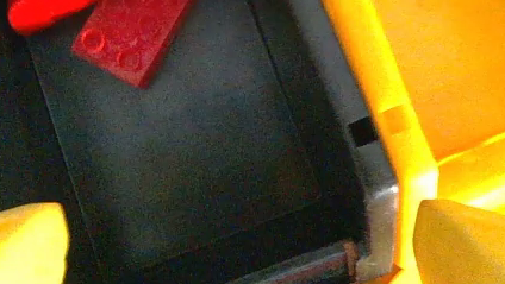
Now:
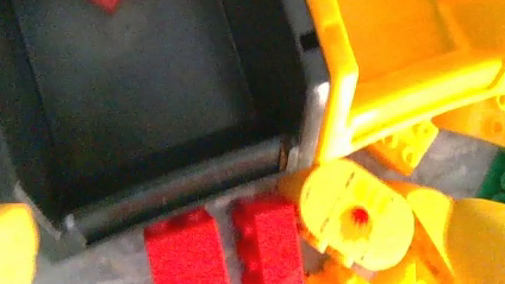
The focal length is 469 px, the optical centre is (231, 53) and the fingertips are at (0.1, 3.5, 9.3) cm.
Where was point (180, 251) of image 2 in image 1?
out of view
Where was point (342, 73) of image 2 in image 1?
[413, 172]
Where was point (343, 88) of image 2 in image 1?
[418, 190]
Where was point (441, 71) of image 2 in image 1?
out of view
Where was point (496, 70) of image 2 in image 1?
out of view
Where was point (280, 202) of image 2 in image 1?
out of view
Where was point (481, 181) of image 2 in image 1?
out of view
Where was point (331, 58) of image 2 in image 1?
[396, 153]
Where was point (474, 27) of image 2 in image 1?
out of view
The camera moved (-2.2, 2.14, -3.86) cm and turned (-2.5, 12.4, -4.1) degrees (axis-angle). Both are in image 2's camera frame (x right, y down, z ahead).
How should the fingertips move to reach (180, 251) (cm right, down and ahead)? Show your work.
Match in image 1: out of view, so can't triangulate
Depth ≈ 20.0 cm
Right of the camera ≈ -2.2 cm
Down from the camera ≈ 8.6 cm
From the fingertips = (right, down, depth) - fingertips = (-2.2, 8.6, 20.0) - (0.1, 3.5, 9.3) = (-2.3, 5.1, 10.7) cm
Between the fingers? no
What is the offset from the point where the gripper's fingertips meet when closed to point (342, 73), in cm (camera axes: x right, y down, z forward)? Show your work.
Match in image 1: (413, 172)
Lens distortion: small
Without the rotation = (413, 172) rotated by (2.5, -12.4, 4.1) degrees = (295, 153)
Shift in y = 153 - 73 = 80 px
Pixels from centre = 153 - 53 = 100 px
Depth = (focal length · move down - pixels from centre · move ahead) / shift = (469 · 2.14 - 100 · (-3.86)) / 80 = (1003.66 - (-386)) / 80 = 1389.66 / 80 = 17.4 cm
Right of the camera = (x - centre x) · depth / focal length = (342 - 231) · 17.4 / 469 = 4.1 cm
Down from the camera = (y - centre y) · depth / focal length = (73 - 53) · 17.4 / 469 = 0.7 cm
From the fingertips = (right, down, depth) - fingertips = (4.1, 0.7, 17.4) - (0.1, 3.5, 9.3) = (4.0, -2.8, 8.1) cm
Between the fingers? no
